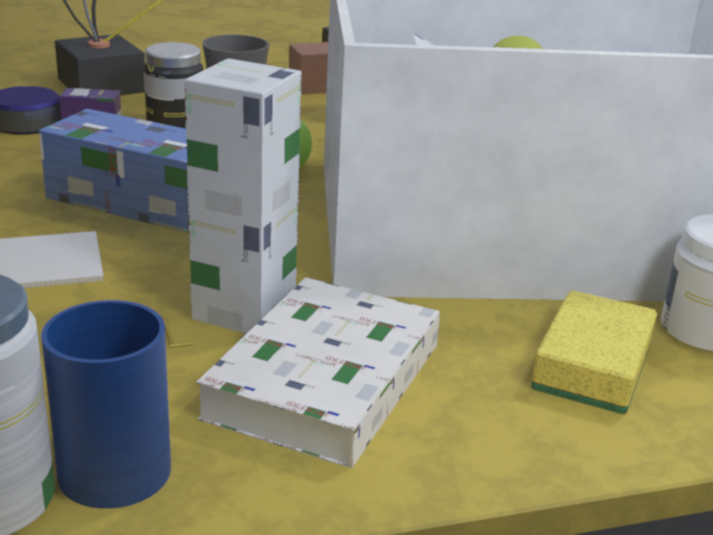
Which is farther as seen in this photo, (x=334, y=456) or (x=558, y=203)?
(x=558, y=203)

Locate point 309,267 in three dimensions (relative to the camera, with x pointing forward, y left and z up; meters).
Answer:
(0.910, 0.043, 0.000)

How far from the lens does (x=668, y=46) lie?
42.55 inches

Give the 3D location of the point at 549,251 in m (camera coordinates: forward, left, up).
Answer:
(0.858, -0.166, 0.013)

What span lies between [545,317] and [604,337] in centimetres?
9.4

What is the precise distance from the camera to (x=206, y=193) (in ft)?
2.49

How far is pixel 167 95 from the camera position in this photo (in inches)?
45.76

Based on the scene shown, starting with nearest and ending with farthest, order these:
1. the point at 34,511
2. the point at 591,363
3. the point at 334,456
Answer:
the point at 34,511 → the point at 334,456 → the point at 591,363

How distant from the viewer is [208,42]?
4.140 ft

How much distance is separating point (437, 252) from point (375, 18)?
1.052 ft

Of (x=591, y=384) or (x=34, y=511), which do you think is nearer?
(x=34, y=511)

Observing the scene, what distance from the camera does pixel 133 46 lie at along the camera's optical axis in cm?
132.3

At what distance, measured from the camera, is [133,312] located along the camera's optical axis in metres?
0.63

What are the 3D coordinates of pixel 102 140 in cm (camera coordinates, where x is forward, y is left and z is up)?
(96.5, 24.6, 12.3)

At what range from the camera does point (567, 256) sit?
861 mm

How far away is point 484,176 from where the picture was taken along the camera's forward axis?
822 mm

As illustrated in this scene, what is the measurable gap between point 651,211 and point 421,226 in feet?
0.64

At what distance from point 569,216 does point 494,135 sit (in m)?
0.10

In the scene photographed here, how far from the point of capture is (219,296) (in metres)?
0.80

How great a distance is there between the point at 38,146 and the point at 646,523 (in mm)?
1166

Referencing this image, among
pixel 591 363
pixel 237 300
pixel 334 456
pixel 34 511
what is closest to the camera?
pixel 34 511

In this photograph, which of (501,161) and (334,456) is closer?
(334,456)

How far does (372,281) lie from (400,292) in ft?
0.09
